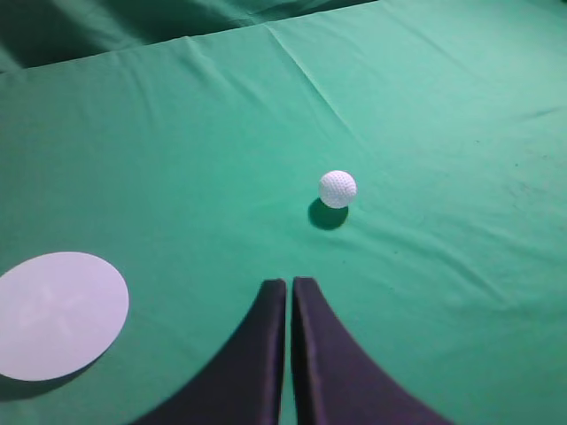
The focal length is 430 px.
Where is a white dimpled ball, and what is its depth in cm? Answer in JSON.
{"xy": [337, 185], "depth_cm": 43.8}
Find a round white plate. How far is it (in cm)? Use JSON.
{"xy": [64, 300], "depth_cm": 38.1}
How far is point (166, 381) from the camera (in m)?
0.346
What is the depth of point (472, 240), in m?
0.441
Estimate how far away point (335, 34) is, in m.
0.705
